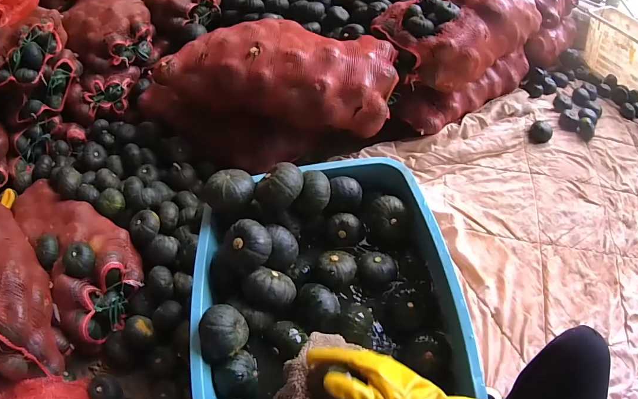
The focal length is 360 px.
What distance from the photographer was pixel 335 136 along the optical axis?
1.153m

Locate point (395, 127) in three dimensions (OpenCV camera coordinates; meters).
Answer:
(0.260, -0.244, 1.204)

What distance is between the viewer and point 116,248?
0.861 m

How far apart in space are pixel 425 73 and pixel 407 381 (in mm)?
984

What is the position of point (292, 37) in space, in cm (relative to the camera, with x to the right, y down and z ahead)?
(-8.6, -52.8, 110.1)

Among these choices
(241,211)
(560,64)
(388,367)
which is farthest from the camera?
(560,64)

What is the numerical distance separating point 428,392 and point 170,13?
162.2cm

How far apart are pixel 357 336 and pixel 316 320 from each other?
0.080 meters

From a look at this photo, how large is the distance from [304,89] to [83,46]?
3.236 ft

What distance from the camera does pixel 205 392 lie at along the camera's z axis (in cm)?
50.1

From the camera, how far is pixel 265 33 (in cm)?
106.4

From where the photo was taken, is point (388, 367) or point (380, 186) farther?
point (380, 186)

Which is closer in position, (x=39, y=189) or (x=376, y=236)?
(x=376, y=236)

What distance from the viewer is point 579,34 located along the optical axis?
1507 mm

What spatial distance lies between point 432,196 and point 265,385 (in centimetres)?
74.9

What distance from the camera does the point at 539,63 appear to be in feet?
4.383

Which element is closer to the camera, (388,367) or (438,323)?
(388,367)

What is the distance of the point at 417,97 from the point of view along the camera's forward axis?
1195 millimetres

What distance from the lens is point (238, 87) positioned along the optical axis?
1.042 m

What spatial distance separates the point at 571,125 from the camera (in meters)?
1.183

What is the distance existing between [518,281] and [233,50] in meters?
1.071

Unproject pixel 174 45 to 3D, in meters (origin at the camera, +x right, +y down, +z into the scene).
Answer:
(-0.634, -0.677, 1.410)

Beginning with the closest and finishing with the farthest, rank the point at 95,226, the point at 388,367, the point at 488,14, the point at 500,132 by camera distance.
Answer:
1. the point at 388,367
2. the point at 95,226
3. the point at 488,14
4. the point at 500,132
